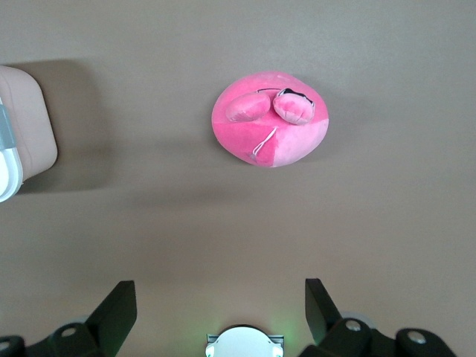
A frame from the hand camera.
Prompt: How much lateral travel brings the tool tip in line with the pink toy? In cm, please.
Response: 5.5 cm right

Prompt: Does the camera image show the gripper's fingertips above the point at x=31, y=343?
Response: yes

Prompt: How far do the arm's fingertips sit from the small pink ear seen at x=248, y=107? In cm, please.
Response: about 24.1 cm

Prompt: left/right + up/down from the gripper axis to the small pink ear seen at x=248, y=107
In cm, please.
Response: 2.4 cm right / 12.5 cm up

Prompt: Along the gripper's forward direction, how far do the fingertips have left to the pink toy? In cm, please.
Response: about 24.4 cm

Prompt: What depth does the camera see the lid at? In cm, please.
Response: about 43.7 cm

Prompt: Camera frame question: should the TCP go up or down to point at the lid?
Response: up

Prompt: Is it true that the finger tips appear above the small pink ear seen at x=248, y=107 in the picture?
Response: no

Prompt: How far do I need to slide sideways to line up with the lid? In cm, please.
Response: 33.8 cm left

